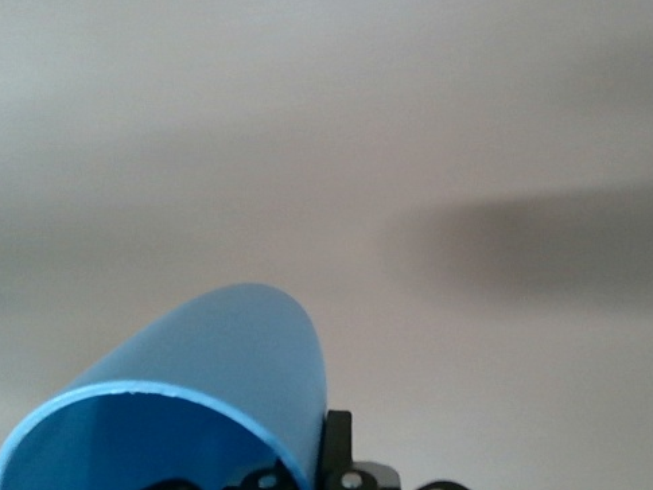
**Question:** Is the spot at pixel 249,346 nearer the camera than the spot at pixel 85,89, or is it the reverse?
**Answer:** spot at pixel 249,346

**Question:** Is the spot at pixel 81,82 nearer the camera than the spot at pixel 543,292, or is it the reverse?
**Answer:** spot at pixel 543,292

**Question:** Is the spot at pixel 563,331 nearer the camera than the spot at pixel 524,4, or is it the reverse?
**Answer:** spot at pixel 524,4

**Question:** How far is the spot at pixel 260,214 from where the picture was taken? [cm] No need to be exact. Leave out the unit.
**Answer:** 38

